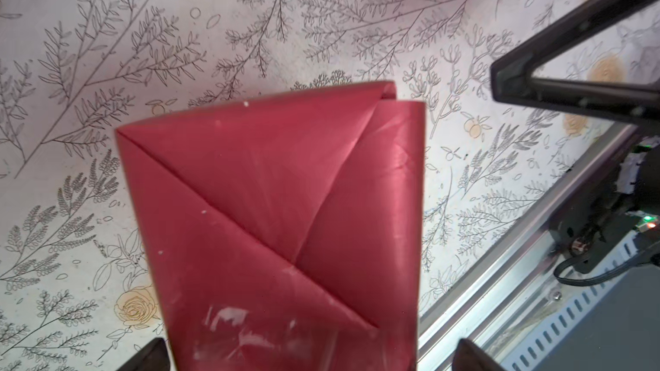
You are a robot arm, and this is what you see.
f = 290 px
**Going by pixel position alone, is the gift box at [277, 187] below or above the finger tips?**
above

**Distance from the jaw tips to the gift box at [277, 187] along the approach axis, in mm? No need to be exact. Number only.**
8

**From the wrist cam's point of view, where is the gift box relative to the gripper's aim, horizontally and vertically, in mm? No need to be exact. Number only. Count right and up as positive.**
-9, 53

